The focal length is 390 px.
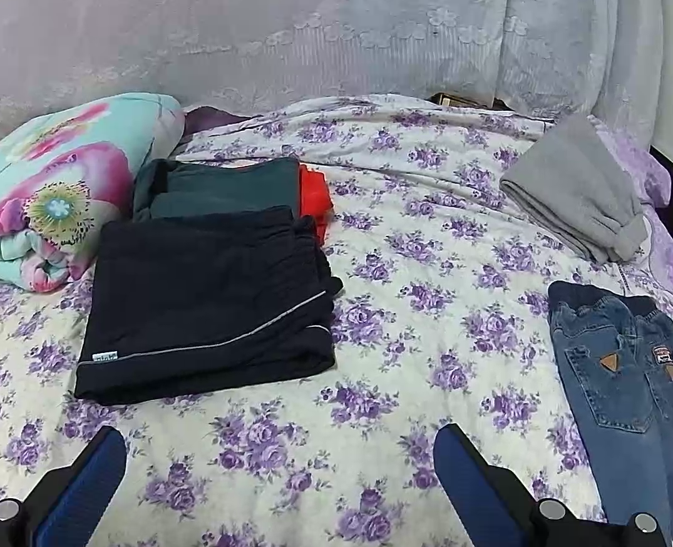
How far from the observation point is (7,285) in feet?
1.289

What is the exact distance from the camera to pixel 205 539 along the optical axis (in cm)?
22.3

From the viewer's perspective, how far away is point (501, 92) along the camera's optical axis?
0.617 m

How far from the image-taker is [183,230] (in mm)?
412

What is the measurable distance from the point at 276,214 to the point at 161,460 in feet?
0.917

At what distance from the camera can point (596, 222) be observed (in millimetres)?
517

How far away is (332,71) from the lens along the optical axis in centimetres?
61.6

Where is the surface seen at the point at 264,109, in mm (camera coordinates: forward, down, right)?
(681, -314, -126)

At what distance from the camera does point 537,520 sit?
0.065m

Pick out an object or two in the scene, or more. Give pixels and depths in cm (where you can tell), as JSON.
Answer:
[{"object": "folded floral quilt", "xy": [41, 196], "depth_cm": 36.6}, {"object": "folded dark green garment", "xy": [220, 186], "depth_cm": 50.8}, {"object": "folded grey garment", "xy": [572, 189], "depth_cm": 54.3}, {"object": "pale lace curtain", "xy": [216, 2]}]

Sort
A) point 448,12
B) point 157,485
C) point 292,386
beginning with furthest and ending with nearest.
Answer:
point 448,12, point 292,386, point 157,485

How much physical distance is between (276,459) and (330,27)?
2.084 ft

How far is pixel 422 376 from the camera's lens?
354 millimetres

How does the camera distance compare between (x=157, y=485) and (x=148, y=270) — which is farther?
(x=148, y=270)

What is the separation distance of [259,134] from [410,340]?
1.505ft

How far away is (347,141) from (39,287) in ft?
1.642

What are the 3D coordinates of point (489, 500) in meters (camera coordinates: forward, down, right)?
(0.075, 0.052, 0.039)

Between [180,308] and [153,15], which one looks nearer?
[180,308]
